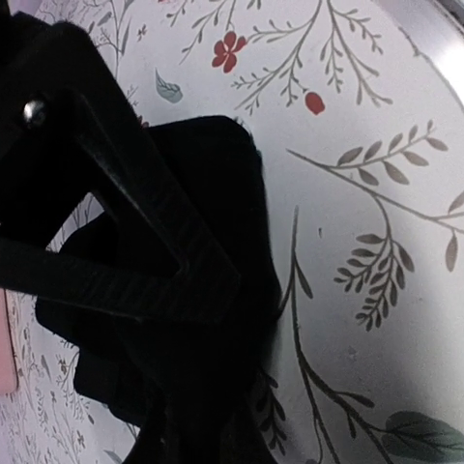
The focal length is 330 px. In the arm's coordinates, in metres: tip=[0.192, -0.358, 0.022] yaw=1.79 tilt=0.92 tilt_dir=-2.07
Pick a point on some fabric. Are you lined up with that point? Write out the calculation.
Fabric: at (386, 362)
Spot straight below the gripper: (237, 379)
Error right in the picture ≈ 0.051 m
Error up in the picture ≈ 0.013 m
Picture right, in the arm's axes = (cos(yaw), sin(yaw)) = (cos(1.79), sin(1.79)) = (-0.217, 0.976)
Picture up, in the arm's axes = (-sin(yaw), cos(yaw)) = (-0.976, -0.217)
Move = error right × picture right + error up × picture up = 0.051 × (-0.217, 0.976) + 0.013 × (-0.976, -0.217) = (-0.024, 0.047) m
Target = tip + move = (0.192, -0.358) + (-0.024, 0.047) = (0.168, -0.311) m
Distance to move = √((-0.024)² + 0.047²) = 0.053 m
Lined up (within 0.02 m)? 0.053 ≥ 0.02, so no
